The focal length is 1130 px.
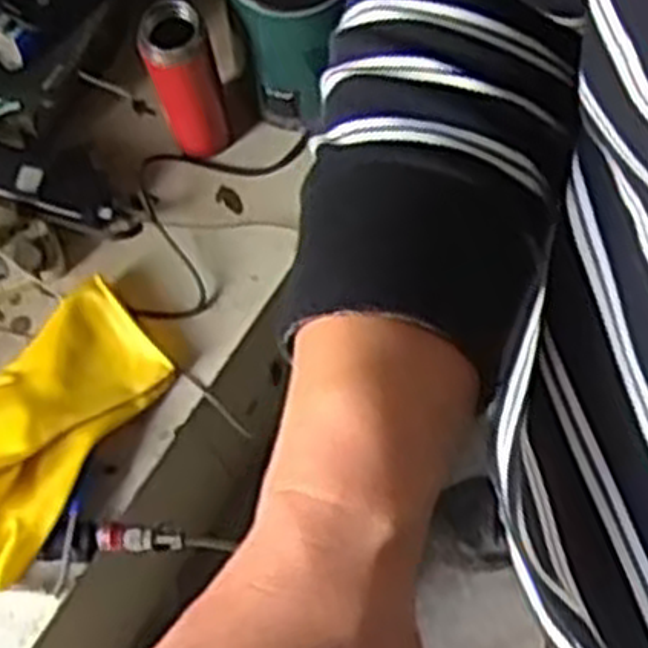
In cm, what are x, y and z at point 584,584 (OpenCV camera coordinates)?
(8.4, 8.4, 36.8)

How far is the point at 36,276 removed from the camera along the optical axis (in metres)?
0.931

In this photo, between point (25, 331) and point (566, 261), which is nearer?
point (566, 261)

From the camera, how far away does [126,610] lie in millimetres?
1194

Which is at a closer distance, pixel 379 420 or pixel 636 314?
pixel 379 420

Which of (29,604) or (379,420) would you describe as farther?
(29,604)

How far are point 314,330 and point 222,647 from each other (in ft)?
0.324

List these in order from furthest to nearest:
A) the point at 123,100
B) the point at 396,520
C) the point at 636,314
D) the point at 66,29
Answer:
the point at 123,100
the point at 66,29
the point at 636,314
the point at 396,520

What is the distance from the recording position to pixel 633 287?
36.4 centimetres

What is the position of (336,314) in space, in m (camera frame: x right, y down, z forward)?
(0.004, -0.003, 0.345)

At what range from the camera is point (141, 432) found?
3.103 ft

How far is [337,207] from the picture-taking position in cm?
37.9

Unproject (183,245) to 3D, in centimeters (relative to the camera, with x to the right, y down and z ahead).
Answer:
(-11.7, -6.5, 94.2)

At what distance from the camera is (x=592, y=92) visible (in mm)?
339

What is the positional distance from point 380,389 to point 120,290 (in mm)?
645

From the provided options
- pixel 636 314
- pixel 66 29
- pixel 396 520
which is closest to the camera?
pixel 396 520

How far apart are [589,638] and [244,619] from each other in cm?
13.1

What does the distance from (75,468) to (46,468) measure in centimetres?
2.3

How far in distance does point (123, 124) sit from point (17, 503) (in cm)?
32.0

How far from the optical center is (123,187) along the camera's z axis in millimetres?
942

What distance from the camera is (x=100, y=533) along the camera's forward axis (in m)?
0.909

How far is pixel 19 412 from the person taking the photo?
907 mm

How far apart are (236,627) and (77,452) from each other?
62.6 centimetres
